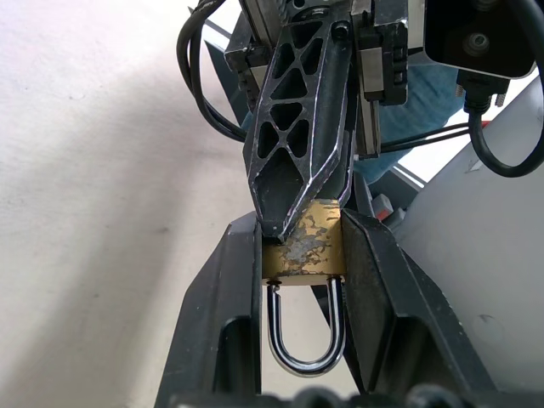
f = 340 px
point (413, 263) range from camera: 0.07 meters
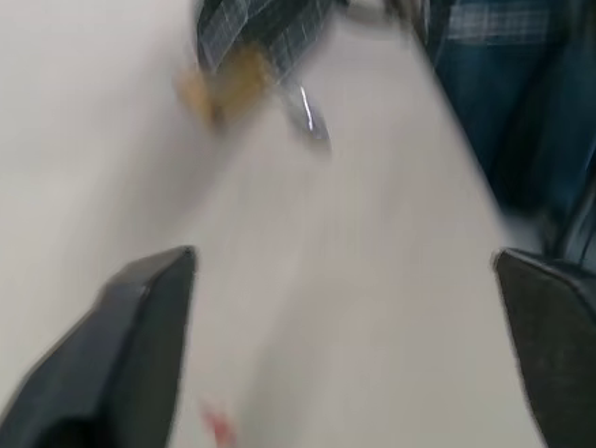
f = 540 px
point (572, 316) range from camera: 0.08 meters
